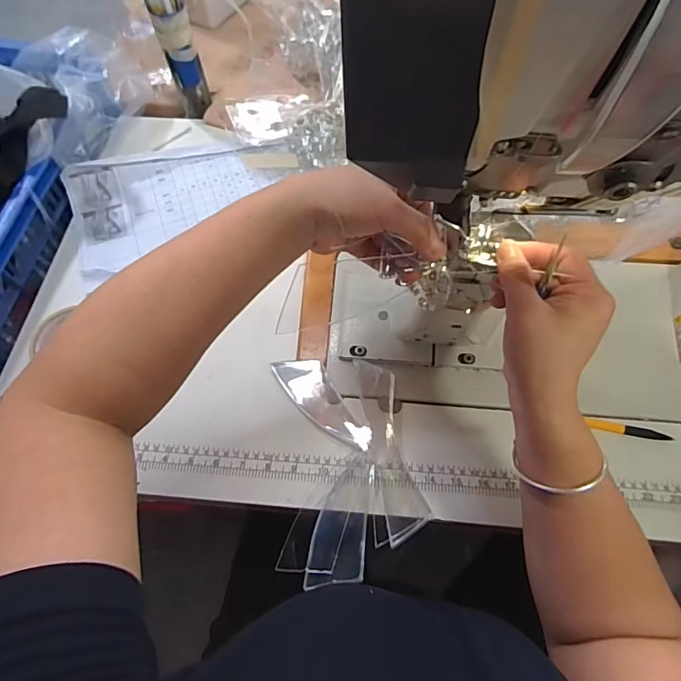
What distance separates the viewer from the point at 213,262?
0.295 metres

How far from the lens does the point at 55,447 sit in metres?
0.255

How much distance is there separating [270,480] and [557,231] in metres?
0.420

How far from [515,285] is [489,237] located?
0.050 m

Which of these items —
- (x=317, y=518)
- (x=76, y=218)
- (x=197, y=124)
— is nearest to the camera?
(x=317, y=518)

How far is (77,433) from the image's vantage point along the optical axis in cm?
26.6

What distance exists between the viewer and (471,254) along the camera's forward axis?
0.350 metres

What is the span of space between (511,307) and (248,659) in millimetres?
254

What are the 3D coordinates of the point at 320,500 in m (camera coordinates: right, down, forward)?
(-0.019, 0.148, 0.442)

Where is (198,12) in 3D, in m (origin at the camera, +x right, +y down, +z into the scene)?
(-0.226, -0.525, 0.761)

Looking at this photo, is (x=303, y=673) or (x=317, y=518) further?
(x=317, y=518)

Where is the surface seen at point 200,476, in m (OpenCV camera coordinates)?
(-0.135, 0.131, 0.457)

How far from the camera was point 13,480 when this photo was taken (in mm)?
238

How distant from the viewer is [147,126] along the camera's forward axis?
2.248 feet

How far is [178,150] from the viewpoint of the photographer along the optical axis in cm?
64.6

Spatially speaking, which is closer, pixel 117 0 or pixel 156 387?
pixel 156 387

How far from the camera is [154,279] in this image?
285 mm

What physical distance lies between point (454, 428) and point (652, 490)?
188mm

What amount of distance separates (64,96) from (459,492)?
63.3 centimetres

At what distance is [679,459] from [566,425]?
0.233 metres

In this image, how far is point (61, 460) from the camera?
25.3 cm

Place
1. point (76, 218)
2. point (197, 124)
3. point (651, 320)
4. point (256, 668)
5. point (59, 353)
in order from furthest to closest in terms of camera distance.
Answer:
point (197, 124)
point (76, 218)
point (651, 320)
point (59, 353)
point (256, 668)
